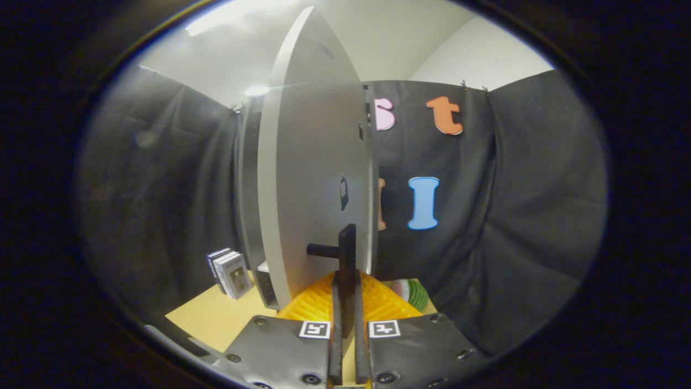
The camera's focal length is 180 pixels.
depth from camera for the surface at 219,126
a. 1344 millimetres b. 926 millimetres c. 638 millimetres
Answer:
b. 926 millimetres
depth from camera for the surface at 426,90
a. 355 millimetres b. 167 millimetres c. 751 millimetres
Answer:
c. 751 millimetres
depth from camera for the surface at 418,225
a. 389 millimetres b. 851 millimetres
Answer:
b. 851 millimetres
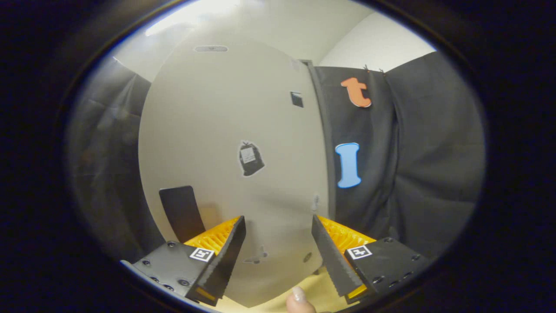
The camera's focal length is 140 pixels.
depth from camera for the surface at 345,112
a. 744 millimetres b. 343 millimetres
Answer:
a. 744 millimetres
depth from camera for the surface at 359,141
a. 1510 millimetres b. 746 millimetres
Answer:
b. 746 millimetres
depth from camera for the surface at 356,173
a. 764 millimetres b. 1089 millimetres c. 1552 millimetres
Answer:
a. 764 millimetres
